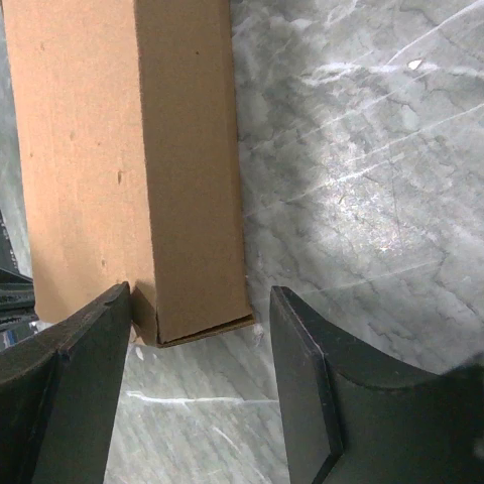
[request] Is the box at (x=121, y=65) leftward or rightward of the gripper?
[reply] left
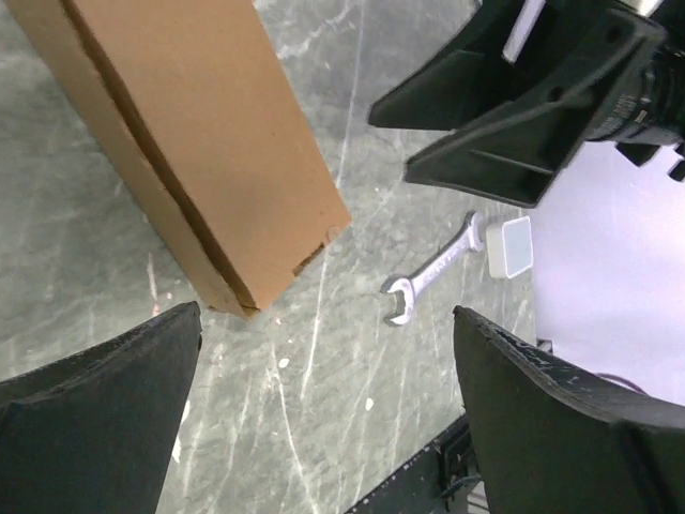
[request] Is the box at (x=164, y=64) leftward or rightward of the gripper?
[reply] left
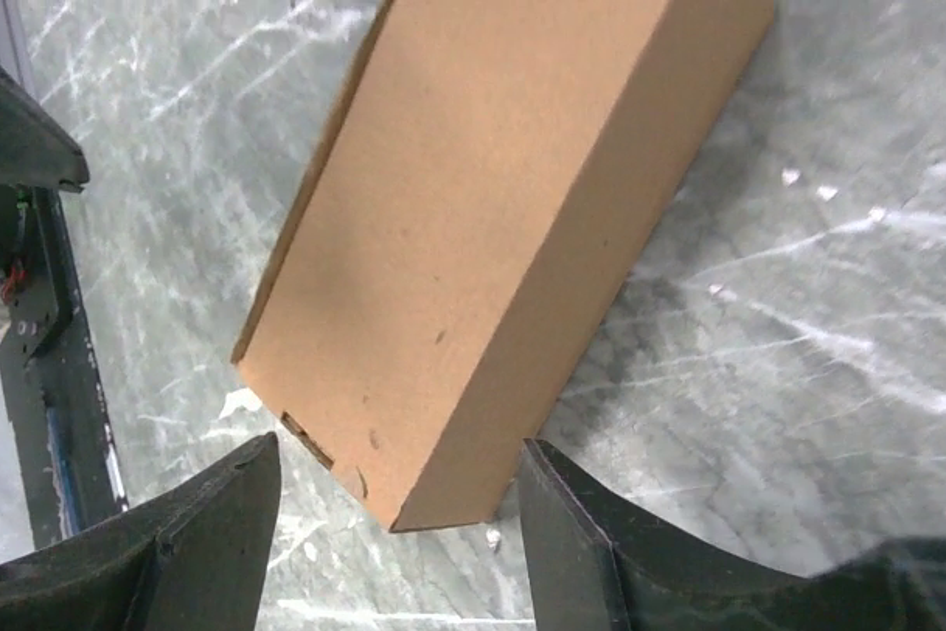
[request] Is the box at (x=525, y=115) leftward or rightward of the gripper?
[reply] right
